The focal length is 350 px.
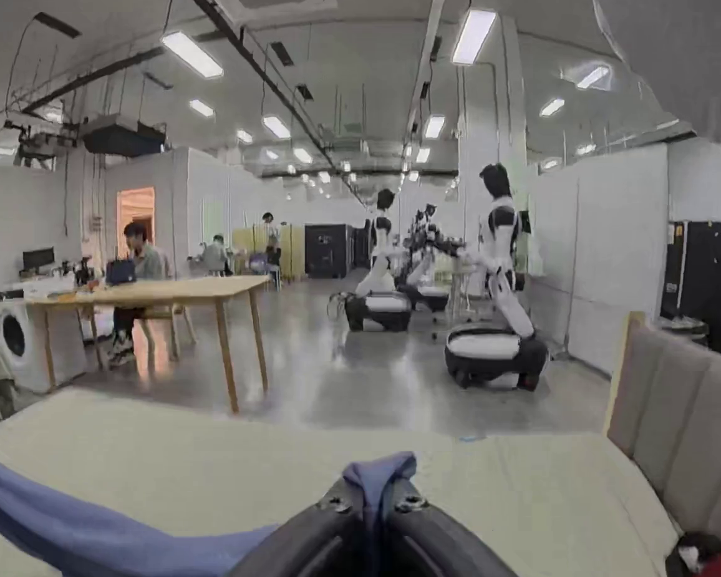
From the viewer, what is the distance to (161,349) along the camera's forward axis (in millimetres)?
3228

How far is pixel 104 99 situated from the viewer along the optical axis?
5.660m

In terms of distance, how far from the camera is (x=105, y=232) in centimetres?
657.4

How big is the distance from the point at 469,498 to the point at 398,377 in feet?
6.255

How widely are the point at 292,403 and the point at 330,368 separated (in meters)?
0.655

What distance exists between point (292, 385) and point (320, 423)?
60.9cm

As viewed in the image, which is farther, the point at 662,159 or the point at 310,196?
the point at 310,196

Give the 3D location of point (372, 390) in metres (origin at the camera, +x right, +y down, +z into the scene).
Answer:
(0.077, 0.687, 2.329)

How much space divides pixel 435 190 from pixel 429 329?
4947 mm

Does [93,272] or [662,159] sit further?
[93,272]

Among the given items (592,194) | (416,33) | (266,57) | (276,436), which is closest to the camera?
(276,436)

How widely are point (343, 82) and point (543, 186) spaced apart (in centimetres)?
602.4

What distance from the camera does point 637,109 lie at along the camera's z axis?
18.715 feet

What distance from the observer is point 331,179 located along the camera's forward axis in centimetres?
799.5

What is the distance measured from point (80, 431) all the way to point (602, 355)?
3.142m

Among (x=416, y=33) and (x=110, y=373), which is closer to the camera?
(x=110, y=373)

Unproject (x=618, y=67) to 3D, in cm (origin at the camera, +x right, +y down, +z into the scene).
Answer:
(495.1, -458.7, 491.8)

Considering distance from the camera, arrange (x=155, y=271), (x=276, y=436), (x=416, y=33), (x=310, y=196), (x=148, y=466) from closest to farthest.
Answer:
(x=148, y=466)
(x=276, y=436)
(x=155, y=271)
(x=416, y=33)
(x=310, y=196)

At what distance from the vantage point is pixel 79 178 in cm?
581.2

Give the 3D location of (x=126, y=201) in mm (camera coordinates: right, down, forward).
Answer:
(-5051, -2016, 6557)

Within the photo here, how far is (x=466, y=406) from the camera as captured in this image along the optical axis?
2.006 meters

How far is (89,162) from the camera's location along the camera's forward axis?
19.503 ft

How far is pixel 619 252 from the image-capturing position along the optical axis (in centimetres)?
215.9
